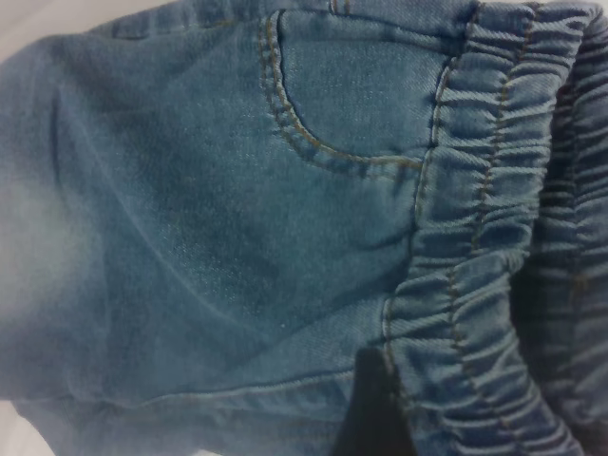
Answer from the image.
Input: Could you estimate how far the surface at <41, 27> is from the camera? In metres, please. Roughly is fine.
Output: Around 0.60 m
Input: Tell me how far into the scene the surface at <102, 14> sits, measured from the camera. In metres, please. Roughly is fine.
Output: Around 0.55 m
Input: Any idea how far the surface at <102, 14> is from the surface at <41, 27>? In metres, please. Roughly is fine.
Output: Around 0.09 m
